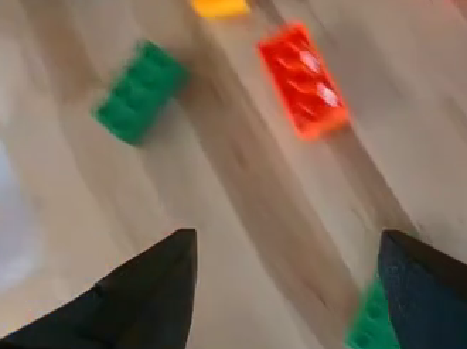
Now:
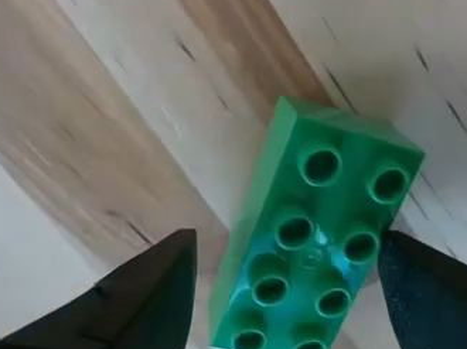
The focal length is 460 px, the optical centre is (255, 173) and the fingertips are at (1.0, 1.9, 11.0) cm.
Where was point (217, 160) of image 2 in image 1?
[358, 255]
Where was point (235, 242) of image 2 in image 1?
[364, 300]
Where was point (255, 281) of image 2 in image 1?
[368, 311]
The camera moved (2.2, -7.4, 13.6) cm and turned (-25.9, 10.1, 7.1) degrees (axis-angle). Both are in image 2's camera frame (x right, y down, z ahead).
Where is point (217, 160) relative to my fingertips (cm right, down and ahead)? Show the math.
In image 1: (358, 255)
Lens distortion: small
Corrected for the turn = (358, 255) rotated by (25.9, -10.1, -7.1) degrees = (272, 35)
Disparity in y = 35 - 160 = -125 px
Pixels from centre = 35 - 173 = -138 px
Depth = (focal length * move down - pixels from centre * move ahead) / disparity = (460 * (-7.4) - (-138) * 13.6) / (-125) = (-3404 - (-1876.8)) / (-125) = -1527.2 / (-125) = 12.2 cm
Right of the camera = (x - centre x) * depth / focal length = (217 - 255) * 12.2 / 460 = -1.0 cm
Down from the camera = (y - centre y) * depth / focal length = (160 - 173) * 12.2 / 460 = -0.3 cm
Offset = (right, down, depth) - fingertips = (-1.0, -0.3, 12.2) - (1.0, 1.9, 11.0) = (-2.0, -2.2, 1.2) cm
Is that point where the fingertips would close? no
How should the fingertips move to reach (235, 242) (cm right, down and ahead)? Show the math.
In image 1: (364, 300)
Lens distortion: small
Corrected for the turn = (364, 300) rotated by (25.9, -10.1, -7.1) degrees = (280, 79)
Disparity in y = 79 - 242 = -163 px
Pixels from centre = 79 - 173 = -94 px
Depth = (focal length * move down - pixels from centre * move ahead) / disparity = (460 * (-7.4) - (-94) * 13.6) / (-163) = (-3404 - (-1278.4)) / (-163) = -2125.6 / (-163) = 13.0 cm
Right of the camera = (x - centre x) * depth / focal length = (235 - 255) * 13.0 / 460 = -0.6 cm
Down from the camera = (y - centre y) * depth / focal length = (242 - 173) * 13.0 / 460 = 1.9 cm
Offset = (right, down, depth) - fingertips = (-0.6, 1.9, 13.0) - (1.0, 1.9, 11.0) = (-1.6, 0.0, 2.0) cm
Is that point where the fingertips would close? no
